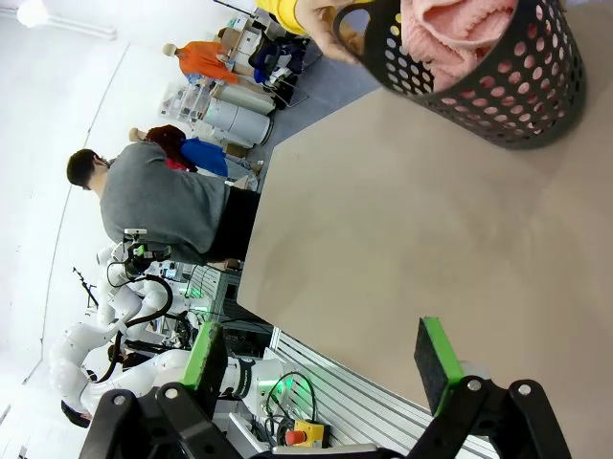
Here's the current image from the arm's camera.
1. the depth at the point at (38,124) in m? Return JSON.
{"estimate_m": 3.12}
2. 6 meters: is the point at (28,167) farther than that from the camera? Return JSON.
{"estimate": false}
3. Camera-to-point at (511,129) range in m? Return JSON.
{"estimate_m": 0.33}
4. How much deeper does the point at (65,198) sit in the image than the point at (408,173) in m? Return JSON.
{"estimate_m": 2.78}
5. Range to the point at (429,133) in m? Return JSON.
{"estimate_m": 0.56}
6. From where this photo was taken, how far away is the point at (46,155) in m? Return JSON.
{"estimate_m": 3.21}
